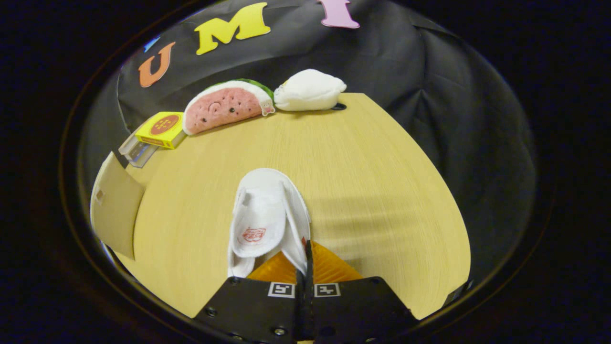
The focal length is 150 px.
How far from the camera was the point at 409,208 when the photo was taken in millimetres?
174

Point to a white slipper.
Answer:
(267, 217)

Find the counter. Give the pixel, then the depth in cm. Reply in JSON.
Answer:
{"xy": [382, 191], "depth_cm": 20.0}

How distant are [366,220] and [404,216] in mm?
54

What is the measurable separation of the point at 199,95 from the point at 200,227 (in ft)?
1.337

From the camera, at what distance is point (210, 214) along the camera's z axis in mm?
189

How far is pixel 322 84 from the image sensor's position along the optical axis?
1.016ft

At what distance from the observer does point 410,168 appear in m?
0.227

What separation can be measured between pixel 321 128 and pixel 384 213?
0.249 metres

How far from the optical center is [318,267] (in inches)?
3.58

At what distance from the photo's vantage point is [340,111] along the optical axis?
40.3 centimetres

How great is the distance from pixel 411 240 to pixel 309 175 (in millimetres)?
181

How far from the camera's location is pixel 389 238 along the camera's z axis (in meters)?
0.149

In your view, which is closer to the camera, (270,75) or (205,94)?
(205,94)

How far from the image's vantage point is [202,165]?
27.9 centimetres

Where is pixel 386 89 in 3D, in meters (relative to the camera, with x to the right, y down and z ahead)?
(0.380, -0.482, 0.575)

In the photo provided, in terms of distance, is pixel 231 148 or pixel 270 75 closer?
pixel 231 148

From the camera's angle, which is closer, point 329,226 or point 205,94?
point 329,226

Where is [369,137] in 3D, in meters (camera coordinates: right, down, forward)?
(0.125, -0.090, 0.301)
